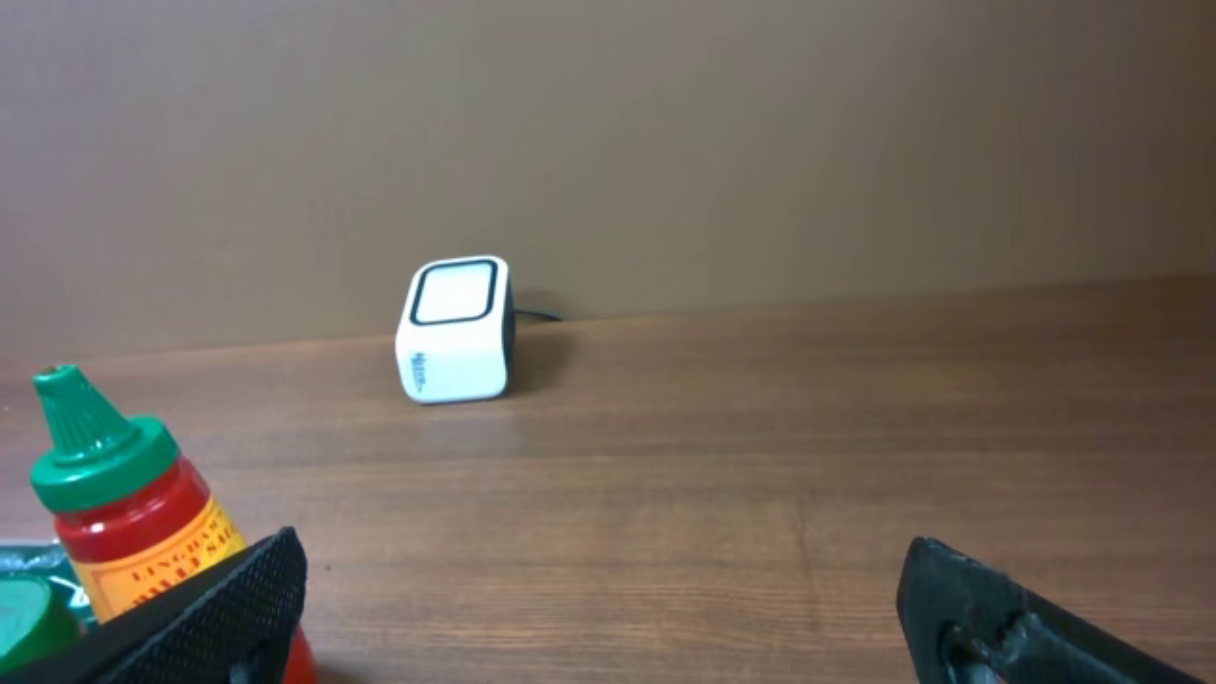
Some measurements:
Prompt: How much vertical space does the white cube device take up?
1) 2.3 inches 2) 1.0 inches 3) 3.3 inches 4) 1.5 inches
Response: 3

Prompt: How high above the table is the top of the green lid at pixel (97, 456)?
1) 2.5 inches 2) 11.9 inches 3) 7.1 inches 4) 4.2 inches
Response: 3

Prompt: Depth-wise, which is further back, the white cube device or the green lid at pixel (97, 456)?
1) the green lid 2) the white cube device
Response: 2

